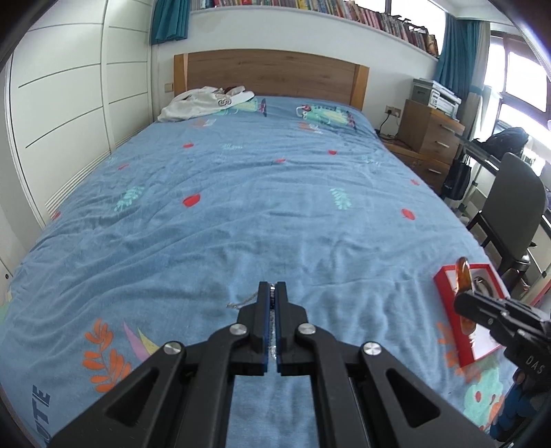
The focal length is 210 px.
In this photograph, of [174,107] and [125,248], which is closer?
[125,248]

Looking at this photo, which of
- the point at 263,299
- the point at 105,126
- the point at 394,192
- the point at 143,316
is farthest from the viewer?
the point at 105,126

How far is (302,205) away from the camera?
0.456 metres

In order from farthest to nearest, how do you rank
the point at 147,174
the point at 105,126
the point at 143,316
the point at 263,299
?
the point at 105,126 > the point at 147,174 > the point at 143,316 > the point at 263,299

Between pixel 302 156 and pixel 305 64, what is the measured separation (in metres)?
1.189

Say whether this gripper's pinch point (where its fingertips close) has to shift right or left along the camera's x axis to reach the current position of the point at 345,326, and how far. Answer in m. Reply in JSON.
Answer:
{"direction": "right", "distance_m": 0.100}

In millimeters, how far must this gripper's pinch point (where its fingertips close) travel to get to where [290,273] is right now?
194

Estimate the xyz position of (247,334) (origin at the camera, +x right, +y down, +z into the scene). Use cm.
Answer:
(-1.0, 4.0, 7.7)

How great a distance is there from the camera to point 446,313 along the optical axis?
0.267m

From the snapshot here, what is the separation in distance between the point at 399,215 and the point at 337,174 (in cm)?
22.5

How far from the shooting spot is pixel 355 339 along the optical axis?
245 mm

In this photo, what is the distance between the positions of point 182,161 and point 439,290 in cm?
74.6

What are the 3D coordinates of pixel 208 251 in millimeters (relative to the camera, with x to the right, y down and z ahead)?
(-107, 31, 339)

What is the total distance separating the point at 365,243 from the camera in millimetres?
384

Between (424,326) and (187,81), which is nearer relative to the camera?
(424,326)

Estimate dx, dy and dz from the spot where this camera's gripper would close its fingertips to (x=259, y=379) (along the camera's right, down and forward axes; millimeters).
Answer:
(-15, 140, 78)

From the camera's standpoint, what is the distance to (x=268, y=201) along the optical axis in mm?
454

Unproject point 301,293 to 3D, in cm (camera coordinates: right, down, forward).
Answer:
(4.2, 8.8, 29.8)

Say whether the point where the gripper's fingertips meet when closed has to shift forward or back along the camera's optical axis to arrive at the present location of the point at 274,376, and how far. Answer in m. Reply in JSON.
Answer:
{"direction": "forward", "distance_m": 0.082}

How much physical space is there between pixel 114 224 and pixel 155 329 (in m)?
0.271

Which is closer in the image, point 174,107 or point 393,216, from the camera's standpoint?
point 393,216

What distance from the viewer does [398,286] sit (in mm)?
307

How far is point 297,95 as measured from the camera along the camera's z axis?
1.410 meters

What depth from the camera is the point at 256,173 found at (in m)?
0.546

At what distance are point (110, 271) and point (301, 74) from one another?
67.44 inches

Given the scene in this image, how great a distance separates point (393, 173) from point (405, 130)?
1.270 m

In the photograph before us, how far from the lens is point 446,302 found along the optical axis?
0.280 meters
